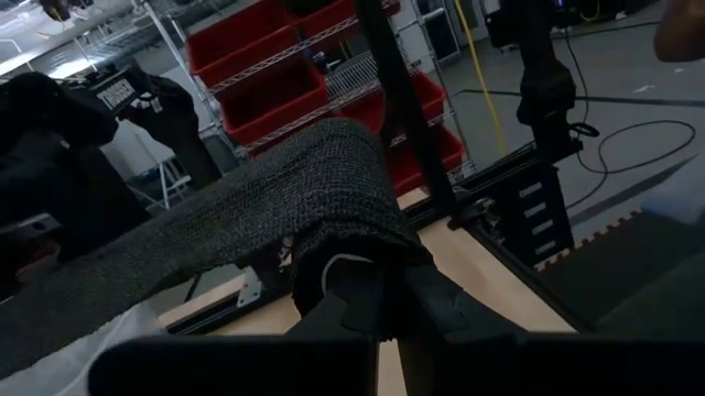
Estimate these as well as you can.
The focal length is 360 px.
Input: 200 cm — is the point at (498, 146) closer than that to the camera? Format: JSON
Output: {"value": false}
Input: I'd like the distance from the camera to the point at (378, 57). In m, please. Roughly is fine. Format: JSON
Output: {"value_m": 0.56}
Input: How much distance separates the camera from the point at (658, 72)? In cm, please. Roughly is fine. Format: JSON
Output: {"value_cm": 274}
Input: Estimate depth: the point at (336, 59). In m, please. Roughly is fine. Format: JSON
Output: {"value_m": 2.04}
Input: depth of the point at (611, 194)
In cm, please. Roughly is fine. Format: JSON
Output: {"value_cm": 174}
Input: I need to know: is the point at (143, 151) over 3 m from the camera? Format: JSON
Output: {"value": true}
